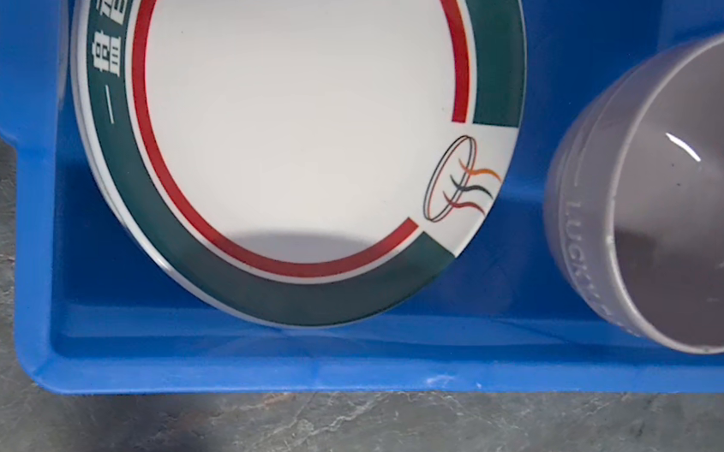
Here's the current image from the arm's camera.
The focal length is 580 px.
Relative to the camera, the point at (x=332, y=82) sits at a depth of 278 millimetres.
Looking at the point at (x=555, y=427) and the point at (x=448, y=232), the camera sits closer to the point at (x=448, y=232).
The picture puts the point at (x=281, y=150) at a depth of 266 millimetres.
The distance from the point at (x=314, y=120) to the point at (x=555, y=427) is 253 millimetres.
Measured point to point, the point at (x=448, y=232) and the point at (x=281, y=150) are 86 millimetres apart.
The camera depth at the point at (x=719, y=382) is 311 millimetres.
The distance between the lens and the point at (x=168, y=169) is 236 millimetres.
